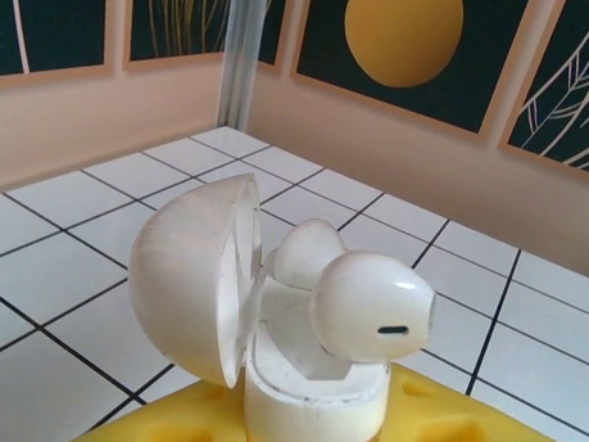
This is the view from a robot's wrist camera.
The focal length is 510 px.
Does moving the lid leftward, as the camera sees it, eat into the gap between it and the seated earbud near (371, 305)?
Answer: no
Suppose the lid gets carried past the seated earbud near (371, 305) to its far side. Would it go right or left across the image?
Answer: right
